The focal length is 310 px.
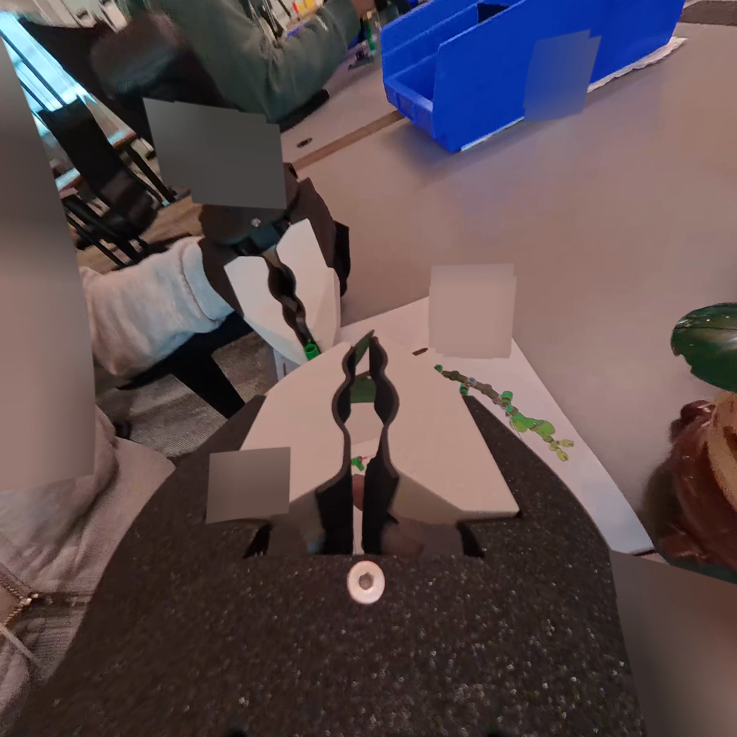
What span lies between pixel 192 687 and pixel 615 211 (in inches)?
13.32

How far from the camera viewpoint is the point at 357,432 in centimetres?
20.9

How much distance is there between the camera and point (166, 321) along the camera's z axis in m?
0.315

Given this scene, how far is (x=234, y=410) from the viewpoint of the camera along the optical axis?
1.673 ft

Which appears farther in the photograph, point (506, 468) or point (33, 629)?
point (33, 629)

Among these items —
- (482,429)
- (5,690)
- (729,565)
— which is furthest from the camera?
(5,690)

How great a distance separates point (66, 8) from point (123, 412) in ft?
14.553

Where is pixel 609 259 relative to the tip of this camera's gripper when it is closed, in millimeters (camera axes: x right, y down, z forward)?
(171, -66, 75)

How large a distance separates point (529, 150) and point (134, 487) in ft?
1.685

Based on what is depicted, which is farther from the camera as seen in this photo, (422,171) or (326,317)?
(422,171)

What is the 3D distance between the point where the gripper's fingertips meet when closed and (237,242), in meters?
0.125

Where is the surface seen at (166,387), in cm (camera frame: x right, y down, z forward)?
(-100.2, 9.6, 153.0)

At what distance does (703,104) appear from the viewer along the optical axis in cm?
27.6

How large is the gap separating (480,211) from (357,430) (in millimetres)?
245

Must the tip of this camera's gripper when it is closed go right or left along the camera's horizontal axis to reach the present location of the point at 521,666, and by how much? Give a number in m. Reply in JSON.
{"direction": "right", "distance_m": 0.022}

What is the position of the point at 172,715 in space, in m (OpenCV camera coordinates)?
(-0.024, 0.042, 0.037)

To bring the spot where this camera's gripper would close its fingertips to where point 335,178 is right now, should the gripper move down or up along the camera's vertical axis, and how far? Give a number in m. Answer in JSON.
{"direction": "up", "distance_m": 0.280}

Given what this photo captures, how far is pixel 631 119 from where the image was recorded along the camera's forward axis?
0.984 ft

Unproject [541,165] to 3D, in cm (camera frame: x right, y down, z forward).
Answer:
(17.4, -20.3, 31.0)

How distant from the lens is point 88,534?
0.740 ft

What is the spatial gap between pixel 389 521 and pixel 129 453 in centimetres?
28.4

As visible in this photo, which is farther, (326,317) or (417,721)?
(326,317)

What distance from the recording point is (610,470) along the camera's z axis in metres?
0.150

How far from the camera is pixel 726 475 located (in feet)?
0.313

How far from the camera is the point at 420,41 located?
43.5 cm

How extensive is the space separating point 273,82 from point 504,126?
536mm

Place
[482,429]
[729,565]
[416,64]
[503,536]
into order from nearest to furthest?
1. [503,536]
2. [482,429]
3. [729,565]
4. [416,64]
